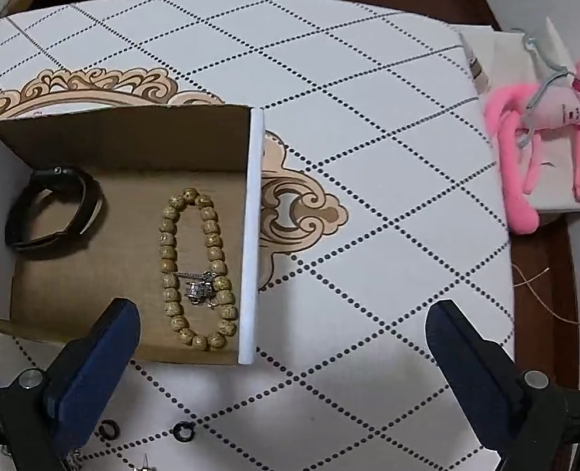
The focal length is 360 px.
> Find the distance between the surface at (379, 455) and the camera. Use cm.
19.0
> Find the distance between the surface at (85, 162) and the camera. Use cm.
20.7
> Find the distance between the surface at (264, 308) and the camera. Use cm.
21.0
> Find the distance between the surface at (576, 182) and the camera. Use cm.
52.0
